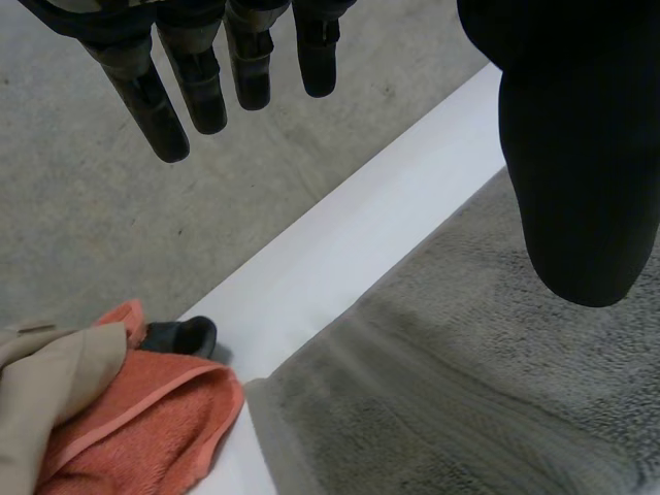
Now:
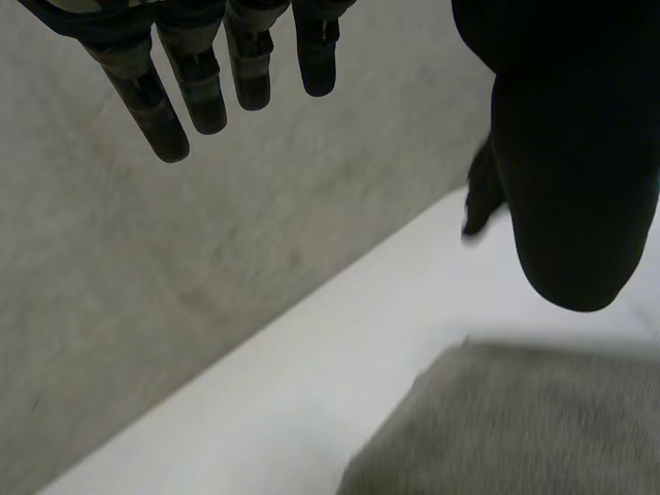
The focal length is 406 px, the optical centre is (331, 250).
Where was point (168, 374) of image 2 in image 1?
[284, 208]
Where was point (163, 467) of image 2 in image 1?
[299, 260]
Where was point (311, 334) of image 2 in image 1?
[418, 149]
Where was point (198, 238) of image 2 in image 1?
[294, 74]
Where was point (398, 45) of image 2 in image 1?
out of view
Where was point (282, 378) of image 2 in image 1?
[396, 182]
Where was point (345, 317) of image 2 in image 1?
[452, 127]
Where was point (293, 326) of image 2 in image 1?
[396, 152]
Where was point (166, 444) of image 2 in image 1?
[297, 250]
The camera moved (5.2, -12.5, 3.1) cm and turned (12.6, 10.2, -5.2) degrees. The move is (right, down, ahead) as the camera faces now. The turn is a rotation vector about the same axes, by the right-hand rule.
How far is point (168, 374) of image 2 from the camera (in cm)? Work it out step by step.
In image 1: (284, 208)
Lens distortion: small
Corrected for the turn = (284, 208) rotated by (-12.6, -10.2, 5.2) degrees = (208, 290)
Shift in y = 290 - 374 = -84 px
Pixels from centre = 290 - 250 = 40 px
Depth = (focal length * move down - pixels from centre * move ahead) / shift = (406 * (-12.5) - 40 * 3.1) / (-84) = (-5075 - 124) / (-84) = -5199 / (-84) = 61.9 cm
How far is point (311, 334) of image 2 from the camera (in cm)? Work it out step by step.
In image 1: (418, 149)
Lens distortion: small
Corrected for the turn = (418, 149) rotated by (-12.6, -10.2, 5.2) degrees = (347, 246)
Shift in y = 246 - 334 = -88 px
Pixels from centre = 246 - 250 = -4 px
Depth = (focal length * move down - pixels from centre * move ahead) / shift = (406 * (-12.5) - (-4) * 3.1) / (-88) = (-5075 - (-12.4)) / (-88) = -5062.6 / (-88) = 57.5 cm
